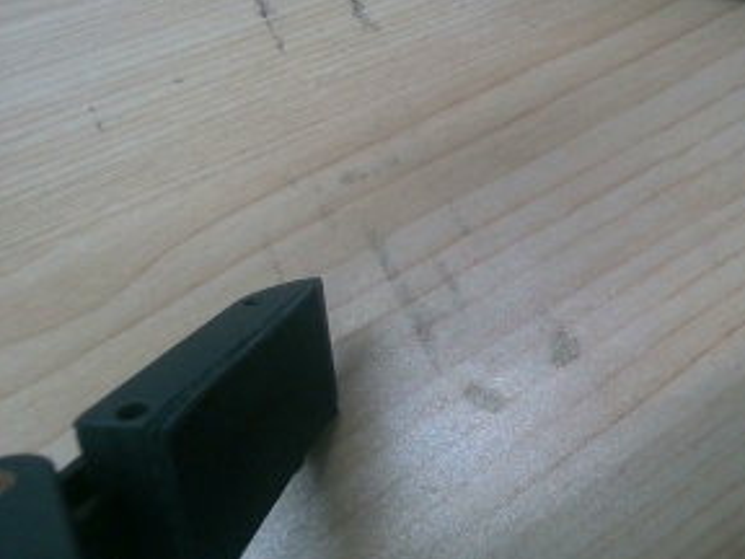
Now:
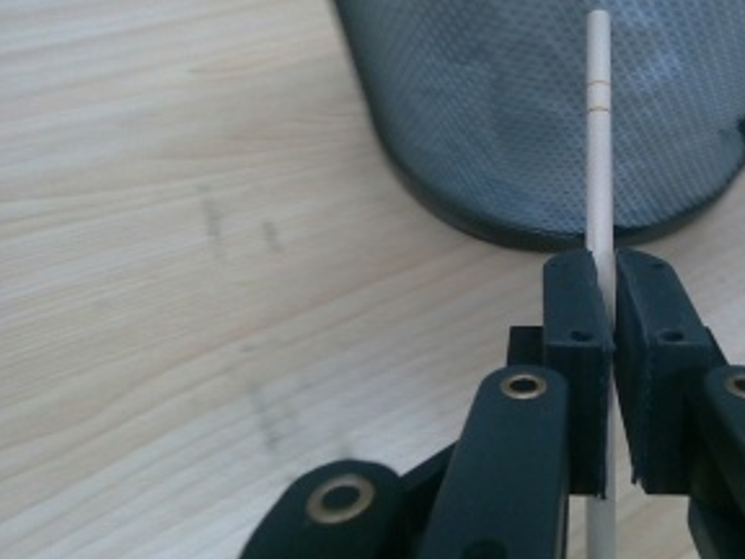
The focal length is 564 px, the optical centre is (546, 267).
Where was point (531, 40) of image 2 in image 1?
out of view
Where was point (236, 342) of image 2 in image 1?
[331, 170]
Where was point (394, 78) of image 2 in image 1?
out of view
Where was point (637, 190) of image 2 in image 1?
out of view
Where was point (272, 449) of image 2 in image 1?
[427, 339]
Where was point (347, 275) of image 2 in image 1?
[496, 56]
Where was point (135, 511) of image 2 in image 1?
hidden
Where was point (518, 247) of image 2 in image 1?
out of view
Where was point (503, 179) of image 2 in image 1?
out of view
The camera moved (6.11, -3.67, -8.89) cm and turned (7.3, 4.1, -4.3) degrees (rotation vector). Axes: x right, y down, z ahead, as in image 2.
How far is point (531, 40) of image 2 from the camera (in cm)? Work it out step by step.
Match in image 1: out of view, so can't triangulate
Depth by eye ≈ 16.0 cm
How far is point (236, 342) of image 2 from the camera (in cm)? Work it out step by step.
Match in image 1: (331, 170)
Lens distortion: small
Without the rotation = (331, 170) rotated by (-7.3, -4.1, 4.3) degrees = (293, 223)
Disparity in y = 223 - 342 = -119 px
Pixels from centre = 223 - 267 = -44 px
Depth = (focal length × move down - pixels from centre × move ahead) / disparity = (564 × (-3.67) - (-44) × (-8.89)) / (-119) = (-2069.88 - 391.16) / (-119) = -2461.04 / (-119) = 20.7 cm
